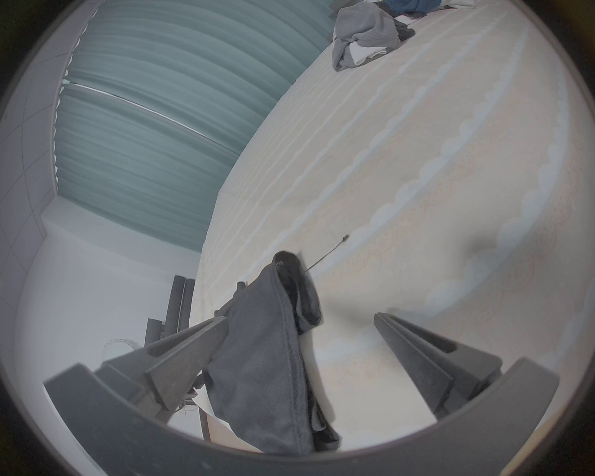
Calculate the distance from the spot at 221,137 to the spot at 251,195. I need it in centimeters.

Approximately 124.6 centimeters.

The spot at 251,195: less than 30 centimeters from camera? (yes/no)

No

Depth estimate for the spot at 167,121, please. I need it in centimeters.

Its depth is about 95.0 centimeters.

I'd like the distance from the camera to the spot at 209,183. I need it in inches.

It's 59.3 inches away.

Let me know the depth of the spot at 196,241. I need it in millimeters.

Roughly 2064 millimeters.

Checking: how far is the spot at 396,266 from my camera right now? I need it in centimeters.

Depth: 10.2 centimeters.

